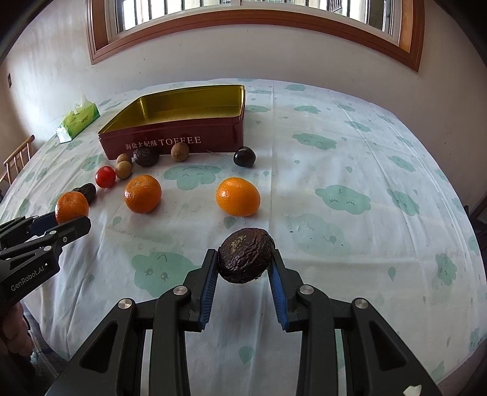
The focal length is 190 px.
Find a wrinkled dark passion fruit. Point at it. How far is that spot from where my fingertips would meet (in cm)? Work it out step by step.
Where the fingertips would meet: pixel (244, 258), depth ≈ 12.9 cm
Wrinkled dark passion fruit: pixel (246, 255), depth ≈ 10.2 cm
Forward = object depth - fingertip depth = 10.2 - 12.9 = -2.7 cm
Right of the fingertips ≈ 0.1 cm
Down from the fingertips ≈ -0.9 cm
Straight-line distance = √(forward² + right² + down²) = √((-2.7)² + 0.1² + (-0.9)²) = 2.8 cm
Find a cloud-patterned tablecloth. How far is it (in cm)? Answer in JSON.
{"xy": [350, 195], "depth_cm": 19.8}
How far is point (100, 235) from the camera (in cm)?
16.1
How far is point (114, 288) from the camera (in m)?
0.128
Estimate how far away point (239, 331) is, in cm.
11.4
